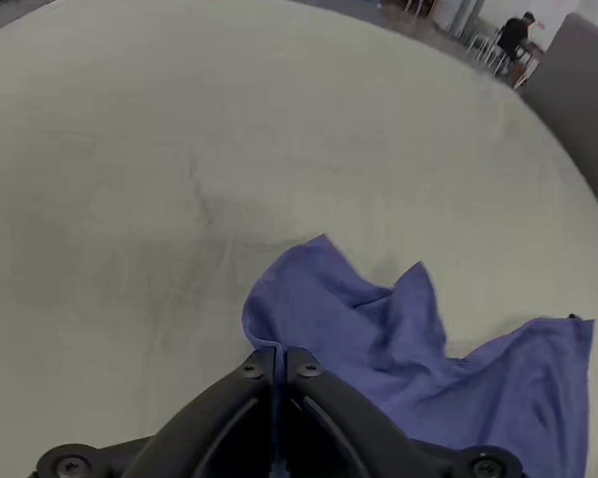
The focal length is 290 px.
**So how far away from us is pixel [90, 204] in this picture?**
230 millimetres

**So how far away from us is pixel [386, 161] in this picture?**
373 millimetres

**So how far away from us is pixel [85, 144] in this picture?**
260 millimetres

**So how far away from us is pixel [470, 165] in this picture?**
447 millimetres

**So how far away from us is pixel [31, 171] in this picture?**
222 millimetres

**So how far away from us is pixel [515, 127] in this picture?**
696 millimetres

